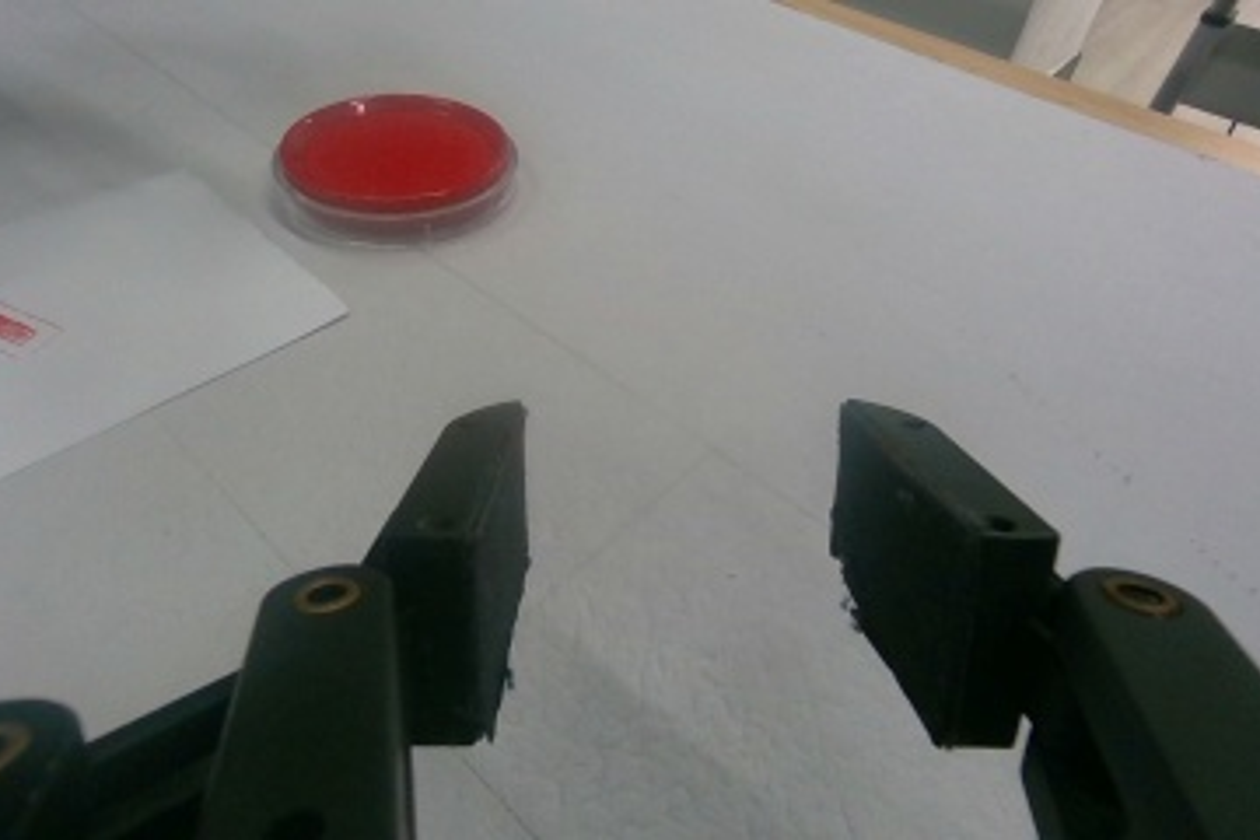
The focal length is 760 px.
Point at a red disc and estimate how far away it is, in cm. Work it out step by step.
Location: (397, 152)
Endpoints: (281, 154), (512, 154)
Size in the image = 512 - 281 = 231 px
Physical size ≈ 7.5 cm
Distance = focal length · physical size / size in the image = 760 · 7.5 / 231 = 24.7 cm
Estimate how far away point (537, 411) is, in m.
0.195
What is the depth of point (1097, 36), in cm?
228.1
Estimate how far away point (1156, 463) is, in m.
0.198
